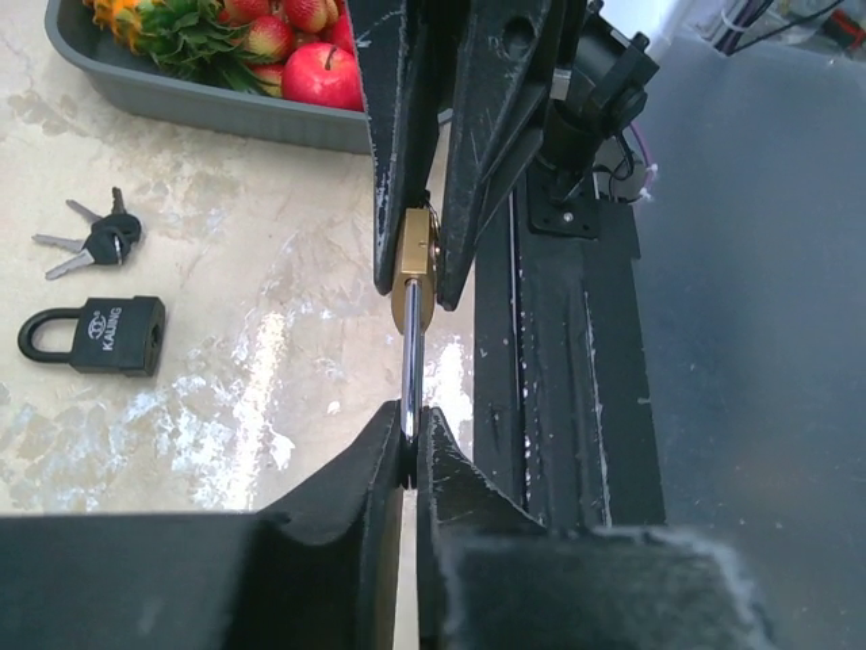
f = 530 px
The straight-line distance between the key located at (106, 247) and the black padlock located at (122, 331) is 7.8 centimeters.
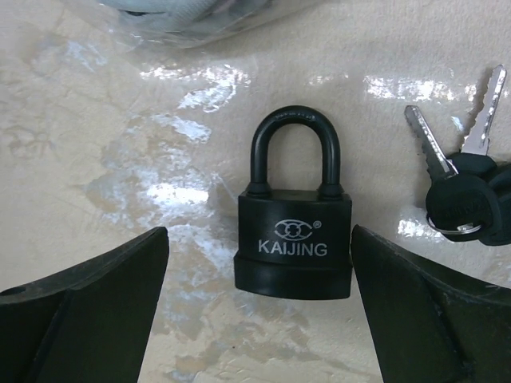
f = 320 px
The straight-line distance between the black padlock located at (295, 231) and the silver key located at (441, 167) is 7.0 centimeters.
